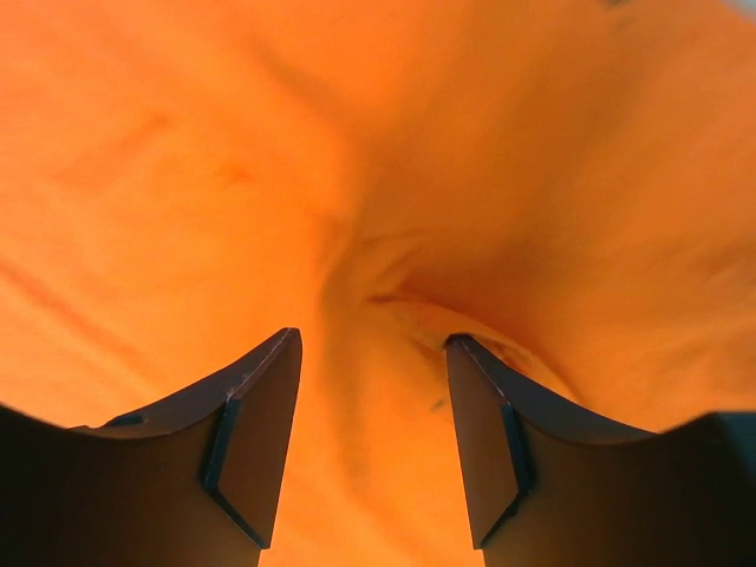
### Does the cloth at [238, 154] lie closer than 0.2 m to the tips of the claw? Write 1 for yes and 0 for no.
1

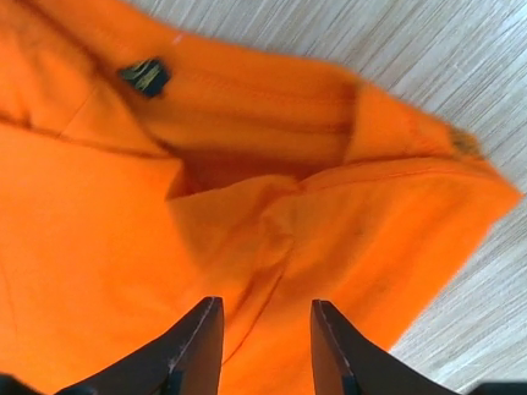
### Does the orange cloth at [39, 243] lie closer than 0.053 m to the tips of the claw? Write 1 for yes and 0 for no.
0

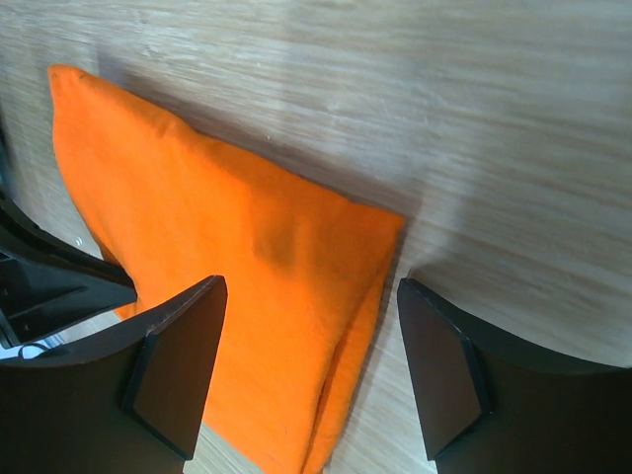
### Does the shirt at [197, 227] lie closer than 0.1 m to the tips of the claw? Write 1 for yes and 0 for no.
1

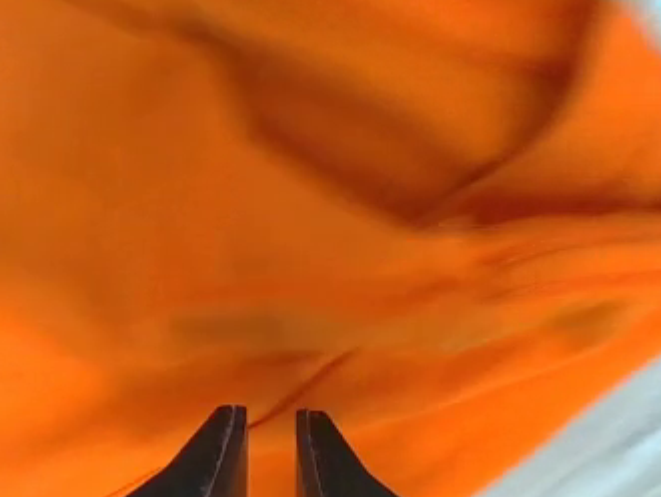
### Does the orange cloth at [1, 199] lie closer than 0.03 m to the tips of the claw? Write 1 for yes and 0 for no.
0

